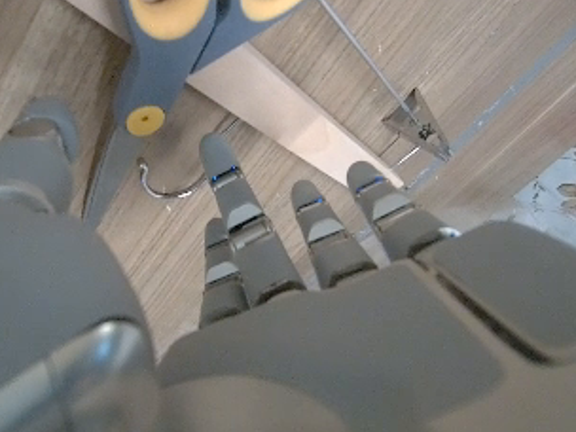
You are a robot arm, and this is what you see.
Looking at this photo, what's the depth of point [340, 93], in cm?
26.8 centimeters.

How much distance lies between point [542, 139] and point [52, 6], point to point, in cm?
53.2 centimeters.

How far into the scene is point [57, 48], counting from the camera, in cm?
15.1 centimeters.

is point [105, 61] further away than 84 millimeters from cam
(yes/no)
Yes.

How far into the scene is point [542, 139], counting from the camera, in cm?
52.5 centimeters.

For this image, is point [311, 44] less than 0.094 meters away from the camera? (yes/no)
No.

